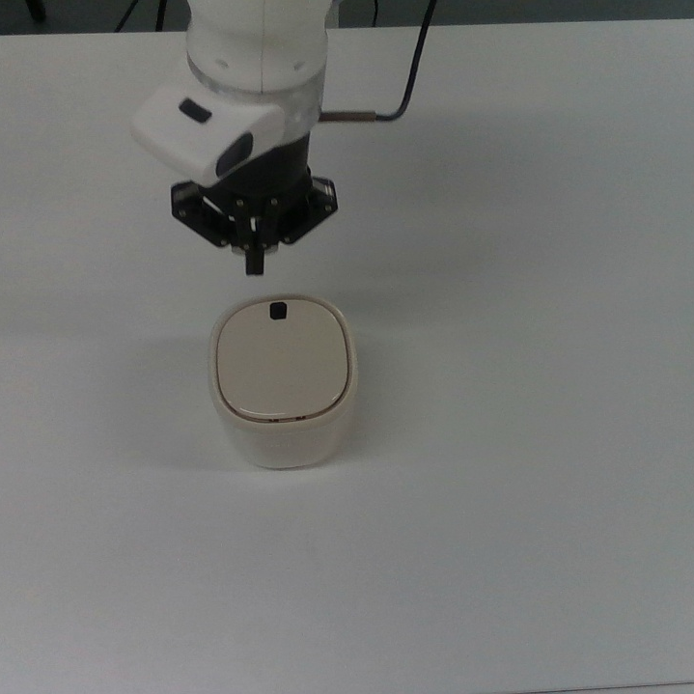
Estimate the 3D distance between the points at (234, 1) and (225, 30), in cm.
2.3
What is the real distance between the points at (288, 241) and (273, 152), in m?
0.12
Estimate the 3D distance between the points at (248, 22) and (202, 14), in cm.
3.3
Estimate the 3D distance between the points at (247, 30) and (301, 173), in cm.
14.4
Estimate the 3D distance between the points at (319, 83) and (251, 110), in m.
0.05
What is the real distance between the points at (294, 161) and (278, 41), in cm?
11.2
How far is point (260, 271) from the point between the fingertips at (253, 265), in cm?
1.4
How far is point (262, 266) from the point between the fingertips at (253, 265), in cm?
1.8
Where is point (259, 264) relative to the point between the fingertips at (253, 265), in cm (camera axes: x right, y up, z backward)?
0.7, -0.1, 1.9
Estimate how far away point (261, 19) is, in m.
0.47
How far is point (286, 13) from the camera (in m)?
0.47
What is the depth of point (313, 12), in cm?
48.6
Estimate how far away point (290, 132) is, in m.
0.55
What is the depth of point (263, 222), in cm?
65.9
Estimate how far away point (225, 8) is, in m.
0.47
